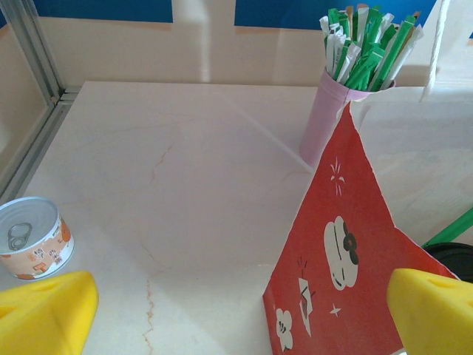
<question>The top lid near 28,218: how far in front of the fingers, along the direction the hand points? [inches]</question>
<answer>7.8 in</answer>
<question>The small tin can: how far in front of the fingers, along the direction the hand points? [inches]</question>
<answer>6.8 in</answer>
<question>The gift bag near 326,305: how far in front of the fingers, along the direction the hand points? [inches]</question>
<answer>2.0 in</answer>
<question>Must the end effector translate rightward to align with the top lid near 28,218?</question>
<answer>no</answer>
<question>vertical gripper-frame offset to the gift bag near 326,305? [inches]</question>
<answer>down: 2.7 in</answer>
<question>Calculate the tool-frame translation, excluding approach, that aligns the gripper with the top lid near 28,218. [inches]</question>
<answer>left: 9.3 in / down: 4.3 in</answer>
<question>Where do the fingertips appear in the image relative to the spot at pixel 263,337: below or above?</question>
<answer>above</answer>
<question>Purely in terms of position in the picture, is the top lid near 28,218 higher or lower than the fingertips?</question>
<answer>higher</answer>
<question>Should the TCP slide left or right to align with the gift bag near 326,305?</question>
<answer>right</answer>
